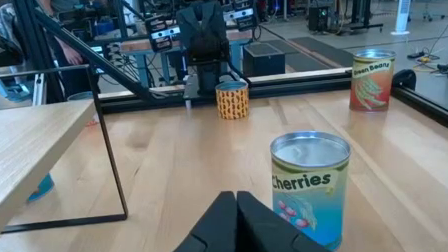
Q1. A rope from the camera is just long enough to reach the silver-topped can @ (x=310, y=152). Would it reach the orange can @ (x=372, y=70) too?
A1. No

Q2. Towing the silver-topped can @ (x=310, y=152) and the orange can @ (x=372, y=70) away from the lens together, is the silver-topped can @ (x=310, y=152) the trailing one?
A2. Yes

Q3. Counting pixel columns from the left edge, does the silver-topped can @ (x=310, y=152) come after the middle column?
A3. Yes

